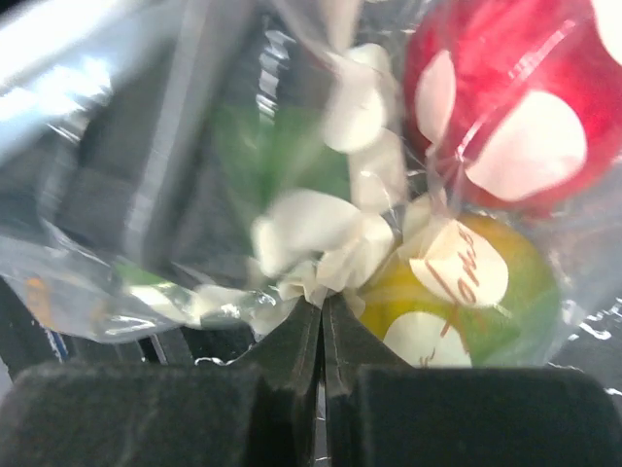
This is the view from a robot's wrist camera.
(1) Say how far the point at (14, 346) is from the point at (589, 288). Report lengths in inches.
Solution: approx 13.8 in
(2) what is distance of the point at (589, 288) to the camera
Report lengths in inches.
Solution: 6.8 in or so.
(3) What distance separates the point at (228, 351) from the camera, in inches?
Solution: Around 9.4 in.
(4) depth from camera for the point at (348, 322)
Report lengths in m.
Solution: Roughly 0.105 m.
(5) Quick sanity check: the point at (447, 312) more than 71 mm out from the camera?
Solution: Yep.
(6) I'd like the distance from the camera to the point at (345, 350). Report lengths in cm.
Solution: Around 8.7 cm.
